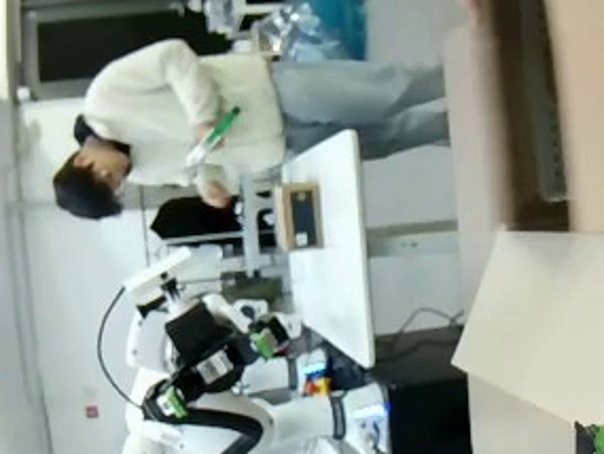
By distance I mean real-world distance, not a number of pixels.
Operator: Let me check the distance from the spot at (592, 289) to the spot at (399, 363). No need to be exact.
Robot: The segment joining the spot at (592, 289) and the spot at (399, 363) has a length of 164 centimeters.
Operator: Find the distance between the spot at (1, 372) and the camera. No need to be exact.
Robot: The depth of the spot at (1, 372) is 445 centimeters.
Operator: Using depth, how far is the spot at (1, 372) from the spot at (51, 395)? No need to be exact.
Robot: The distance separating the spot at (1, 372) and the spot at (51, 395) is roughly 78 centimeters.
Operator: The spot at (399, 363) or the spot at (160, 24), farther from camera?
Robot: Of the spot at (399, 363) and the spot at (160, 24), the more remote from the camera is the spot at (160, 24).
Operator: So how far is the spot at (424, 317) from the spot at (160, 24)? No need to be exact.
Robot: The distance from the spot at (424, 317) to the spot at (160, 24) is 329 centimeters.
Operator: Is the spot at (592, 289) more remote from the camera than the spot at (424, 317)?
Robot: No.
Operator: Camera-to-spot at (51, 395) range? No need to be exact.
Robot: From the viewpoint of this photo, the spot at (51, 395) is 517 centimeters away.
